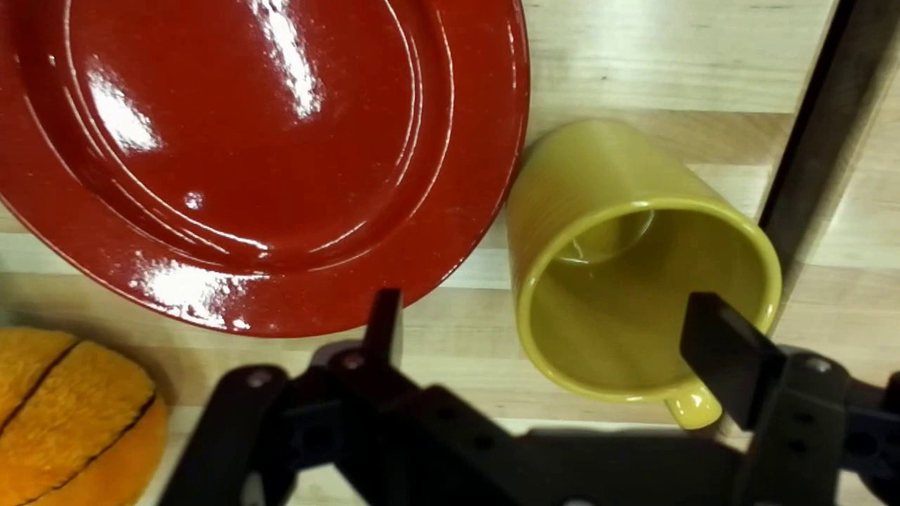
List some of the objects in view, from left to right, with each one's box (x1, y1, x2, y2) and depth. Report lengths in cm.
1. red plate: [0, 0, 529, 337]; 26.1 cm
2. orange plush toy: [0, 327, 167, 506]; 26.2 cm
3. yellow mug: [507, 121, 781, 429]; 26.8 cm

